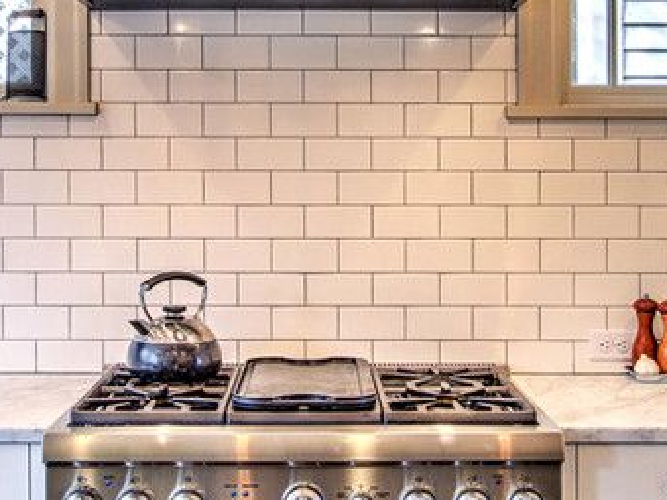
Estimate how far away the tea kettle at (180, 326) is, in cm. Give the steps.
Opposite edges: (174, 270), (174, 381)
Physical size ≈ 25.1 cm
Size in pixels = 381 − 270 = 111 px
Focal length ≈ 1170 px
Depth = focal length × physical size ÷ size in pixels = 1170 × 25.1 ÷ 111 = 264.6 cm
